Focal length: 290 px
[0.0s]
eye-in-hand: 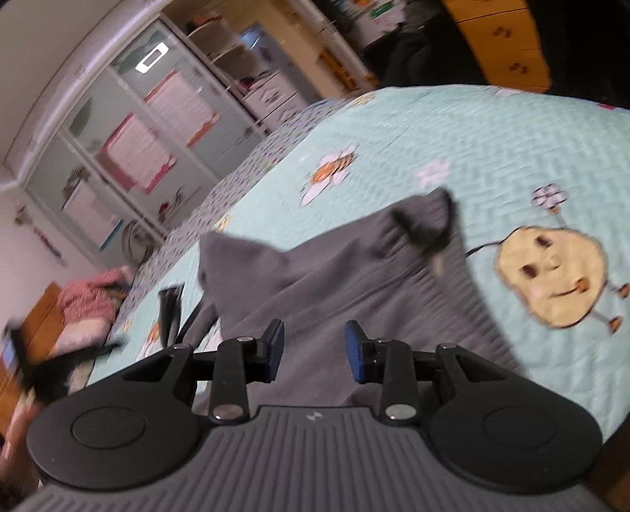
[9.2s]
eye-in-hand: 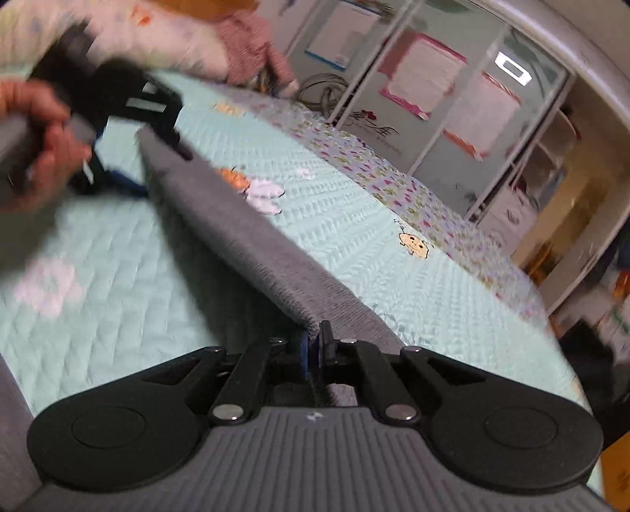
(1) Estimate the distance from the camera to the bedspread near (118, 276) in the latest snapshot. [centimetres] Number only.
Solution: 17.5
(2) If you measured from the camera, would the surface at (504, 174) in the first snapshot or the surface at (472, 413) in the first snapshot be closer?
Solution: surface at (472, 413) in the first snapshot
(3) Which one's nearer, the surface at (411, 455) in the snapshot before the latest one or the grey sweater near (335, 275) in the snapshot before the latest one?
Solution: surface at (411, 455) in the snapshot before the latest one
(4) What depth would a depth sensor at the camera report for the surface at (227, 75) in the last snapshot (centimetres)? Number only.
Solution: 98.9
